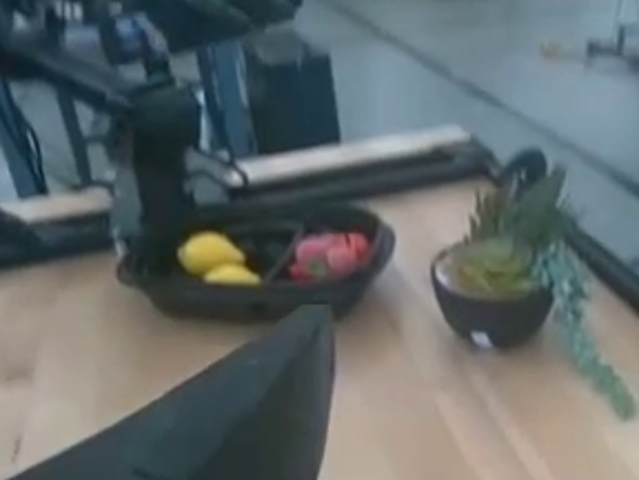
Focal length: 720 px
Q: Camera-to-point (544, 285) range? Roughly is fine.
A: The depth is 52 cm.
Q: As seen in the photo, which lies farther from the camera: point (389, 385) or point (478, 25)?
A: I'd go with point (478, 25).
Q: Find the depth of point (378, 27). Roughly is fine.
A: That's 495 cm.
Q: Quick one: depth of point (407, 23)? Roughly is fine.
A: That's 500 cm.
Q: Is the camera more than 630 cm away from point (331, 105)?
A: no
Q: Along the viewing direction, how far away is point (169, 470)? Roughly is fine.
A: Approximately 6 cm.
